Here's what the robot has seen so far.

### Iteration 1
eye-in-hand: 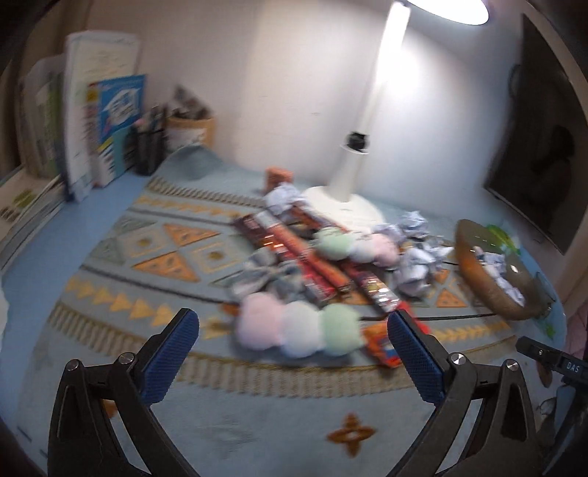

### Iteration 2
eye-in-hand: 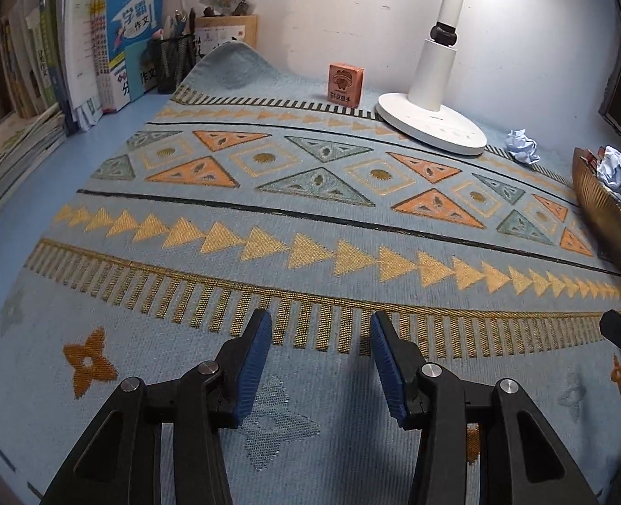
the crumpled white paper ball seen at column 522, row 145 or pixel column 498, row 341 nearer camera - Pixel column 498, row 341.
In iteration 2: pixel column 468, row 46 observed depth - 28.2 cm.
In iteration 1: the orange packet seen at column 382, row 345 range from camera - 19.0 cm.
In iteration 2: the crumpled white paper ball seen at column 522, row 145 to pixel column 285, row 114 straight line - 33.5 cm.
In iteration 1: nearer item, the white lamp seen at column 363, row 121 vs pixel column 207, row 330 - Pixel column 207, row 330.
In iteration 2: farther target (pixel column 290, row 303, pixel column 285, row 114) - Pixel column 285, row 114.
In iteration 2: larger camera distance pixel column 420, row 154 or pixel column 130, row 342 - Pixel column 420, row 154.
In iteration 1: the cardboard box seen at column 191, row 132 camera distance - 32.4 cm.
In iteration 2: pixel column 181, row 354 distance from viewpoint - 11.4 cm.
